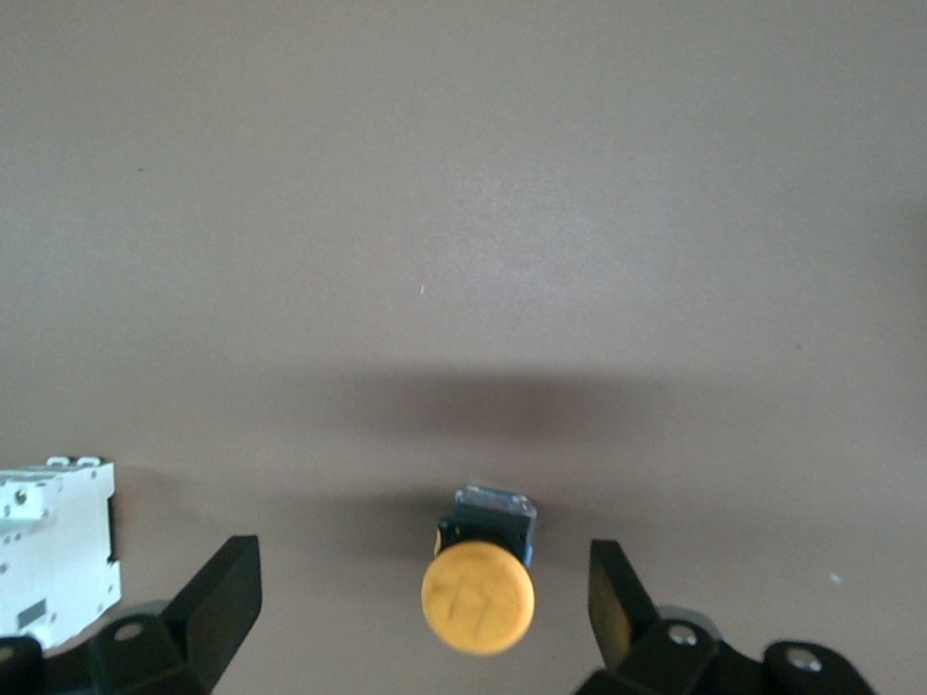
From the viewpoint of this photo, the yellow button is 19.3 centimeters away.
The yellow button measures 3.9 centimeters across.
